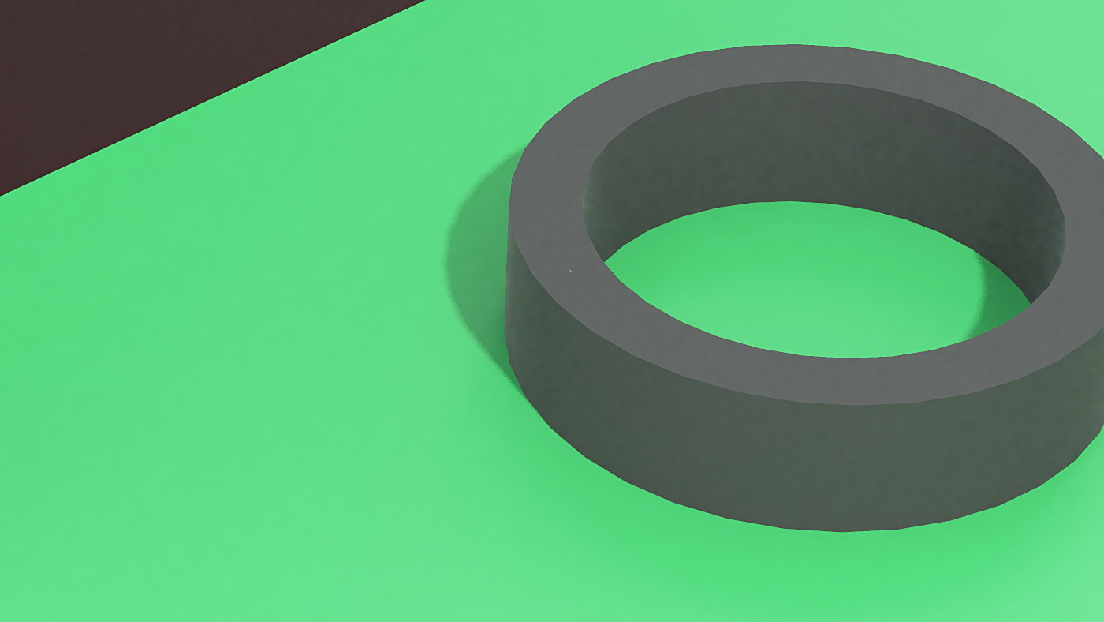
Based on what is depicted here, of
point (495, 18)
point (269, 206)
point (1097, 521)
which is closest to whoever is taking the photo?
point (1097, 521)

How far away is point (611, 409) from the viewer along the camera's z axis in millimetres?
568

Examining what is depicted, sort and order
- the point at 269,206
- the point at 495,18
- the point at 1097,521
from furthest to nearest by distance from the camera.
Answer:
the point at 495,18 → the point at 269,206 → the point at 1097,521

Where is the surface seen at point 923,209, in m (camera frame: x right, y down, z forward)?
(0.062, -0.017, 0.629)

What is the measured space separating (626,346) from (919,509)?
0.166 ft

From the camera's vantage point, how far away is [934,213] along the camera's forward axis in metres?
0.63

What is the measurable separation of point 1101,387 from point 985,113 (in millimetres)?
59

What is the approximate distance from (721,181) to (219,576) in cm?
12.6

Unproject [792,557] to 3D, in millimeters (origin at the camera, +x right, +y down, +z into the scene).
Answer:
(36, 37, 560)

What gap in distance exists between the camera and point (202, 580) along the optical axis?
0.55m

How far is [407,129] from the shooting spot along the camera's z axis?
0.65 m

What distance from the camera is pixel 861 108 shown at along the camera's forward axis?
623mm

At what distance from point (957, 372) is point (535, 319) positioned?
0.216 ft

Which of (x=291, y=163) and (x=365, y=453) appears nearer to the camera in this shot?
(x=365, y=453)

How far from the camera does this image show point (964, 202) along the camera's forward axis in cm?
62.3

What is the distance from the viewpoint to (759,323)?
1.992ft

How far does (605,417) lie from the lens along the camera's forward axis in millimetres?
570

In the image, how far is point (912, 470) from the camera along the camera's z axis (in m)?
0.56

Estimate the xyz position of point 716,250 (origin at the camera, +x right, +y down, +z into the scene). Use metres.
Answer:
(0.027, -0.010, 0.623)

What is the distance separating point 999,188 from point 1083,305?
46 mm

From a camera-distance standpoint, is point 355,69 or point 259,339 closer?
point 259,339
